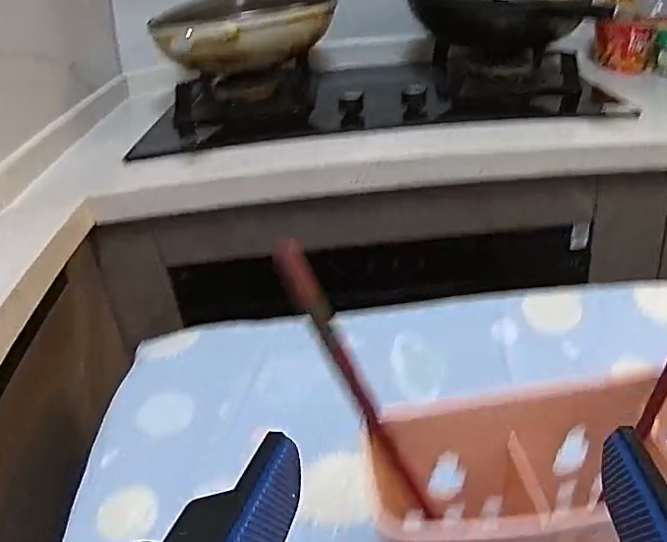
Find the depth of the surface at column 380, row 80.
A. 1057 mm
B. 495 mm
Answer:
A.
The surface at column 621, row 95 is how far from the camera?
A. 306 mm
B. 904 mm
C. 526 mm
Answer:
B.
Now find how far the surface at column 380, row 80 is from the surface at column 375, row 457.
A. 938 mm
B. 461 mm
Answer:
A.
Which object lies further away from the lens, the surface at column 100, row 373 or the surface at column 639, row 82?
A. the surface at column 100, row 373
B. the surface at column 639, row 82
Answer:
B.
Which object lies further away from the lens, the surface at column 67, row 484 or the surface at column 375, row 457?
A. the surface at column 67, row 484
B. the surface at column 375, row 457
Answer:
A.
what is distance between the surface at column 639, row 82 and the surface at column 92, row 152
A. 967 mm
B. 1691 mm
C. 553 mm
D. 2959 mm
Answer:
A.
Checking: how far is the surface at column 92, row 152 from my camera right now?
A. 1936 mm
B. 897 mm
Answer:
B.
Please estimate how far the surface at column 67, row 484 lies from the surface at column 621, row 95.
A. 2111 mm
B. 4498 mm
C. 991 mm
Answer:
C.
